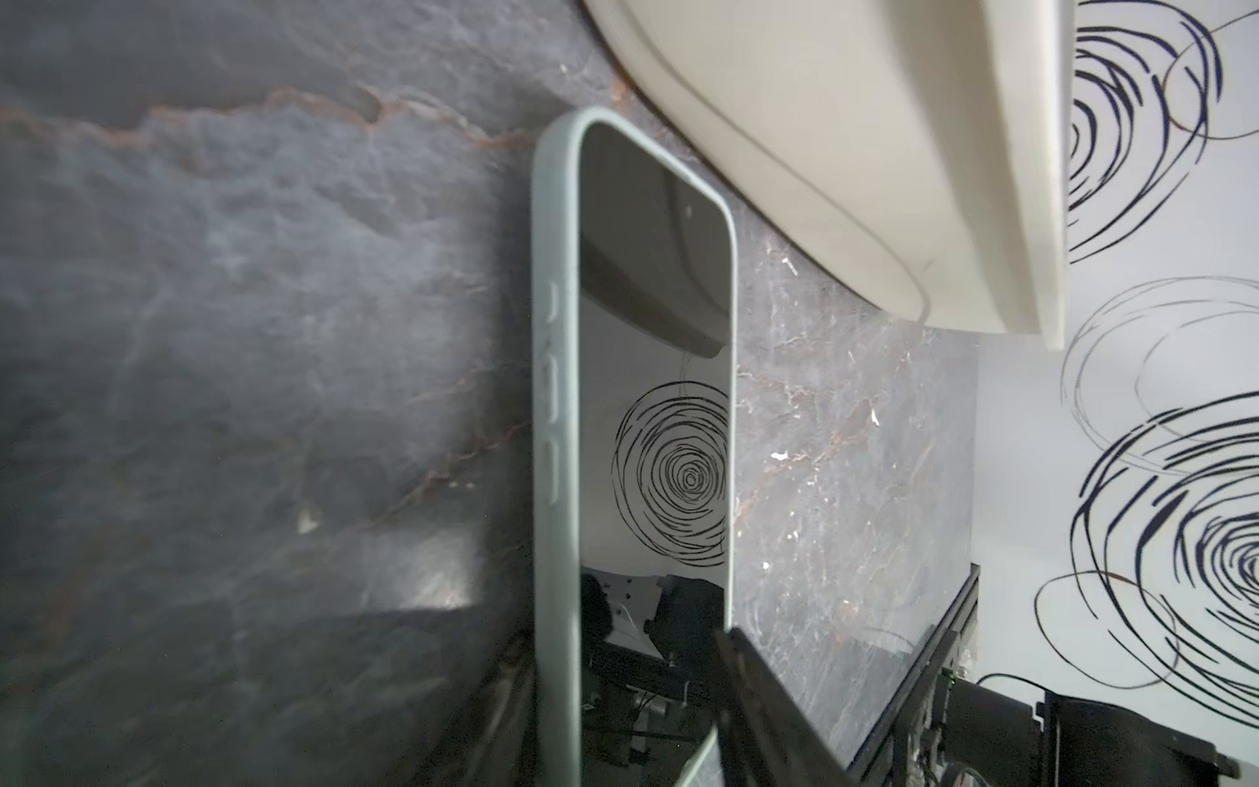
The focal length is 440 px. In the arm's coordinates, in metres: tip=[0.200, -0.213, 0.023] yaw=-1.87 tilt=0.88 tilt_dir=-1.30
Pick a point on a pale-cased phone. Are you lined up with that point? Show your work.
Pale-cased phone: at (654, 443)
Going straight down, the gripper lands at: (602, 633)
Gap right in the image ≈ 0.020 m
Gap up in the image ≈ 0.038 m
Image right, in the arm's axes = (cos(yaw), sin(yaw)) = (cos(-1.87), sin(-1.87)) = (-0.295, -0.956)
Image up, in the arm's axes = (-sin(yaw), cos(yaw)) = (0.956, -0.295)
Move = gap right * image right + gap up * image up = 0.020 * (-0.295, -0.956) + 0.038 * (0.956, -0.295) = (0.030, -0.030) m
New position = tip + move = (0.200, -0.213) + (0.030, -0.030) = (0.230, -0.243) m
Distance to move = sqrt(0.030^2 + (-0.030)^2) = 0.042 m
Lined up (within 0.02 m)? 0.042 >= 0.02, so no
